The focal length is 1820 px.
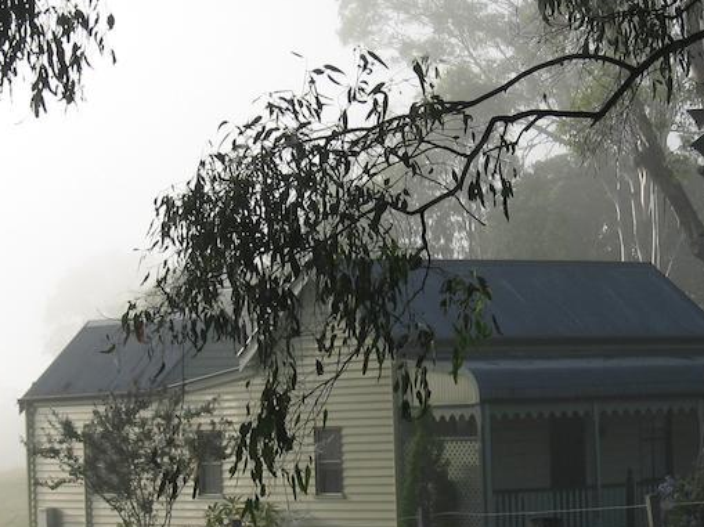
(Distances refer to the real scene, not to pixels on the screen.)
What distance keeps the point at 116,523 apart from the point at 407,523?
32.3 feet

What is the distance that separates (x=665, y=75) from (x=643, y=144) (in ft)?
102

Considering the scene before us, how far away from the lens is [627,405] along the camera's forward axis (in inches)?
1197

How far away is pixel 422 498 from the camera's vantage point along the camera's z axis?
29.0 meters

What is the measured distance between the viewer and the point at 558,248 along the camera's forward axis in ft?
222

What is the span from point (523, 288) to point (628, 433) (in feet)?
10.9

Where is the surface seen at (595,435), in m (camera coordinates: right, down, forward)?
(3.96, 2.79, 29.48)

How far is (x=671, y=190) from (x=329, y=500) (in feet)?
52.2

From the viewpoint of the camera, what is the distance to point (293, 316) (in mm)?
11617

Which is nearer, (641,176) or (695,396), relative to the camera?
(695,396)

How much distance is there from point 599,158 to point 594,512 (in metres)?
29.4

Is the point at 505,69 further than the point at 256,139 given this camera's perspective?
Yes

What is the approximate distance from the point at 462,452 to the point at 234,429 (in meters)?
4.76

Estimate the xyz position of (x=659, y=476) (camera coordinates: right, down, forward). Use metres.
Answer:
(5.54, 3.85, 32.62)

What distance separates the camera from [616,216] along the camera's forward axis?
6880 cm

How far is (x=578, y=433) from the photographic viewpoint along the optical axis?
1287 inches

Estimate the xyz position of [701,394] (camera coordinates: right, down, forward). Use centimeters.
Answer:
(616, 231, 3180)

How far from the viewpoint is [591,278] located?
1380 inches

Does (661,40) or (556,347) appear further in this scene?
(556,347)

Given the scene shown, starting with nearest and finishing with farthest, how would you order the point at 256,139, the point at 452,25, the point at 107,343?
1. the point at 256,139
2. the point at 107,343
3. the point at 452,25

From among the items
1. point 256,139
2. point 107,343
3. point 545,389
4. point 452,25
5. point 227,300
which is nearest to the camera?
point 256,139

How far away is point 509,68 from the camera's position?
7094cm

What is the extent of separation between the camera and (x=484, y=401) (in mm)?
28564
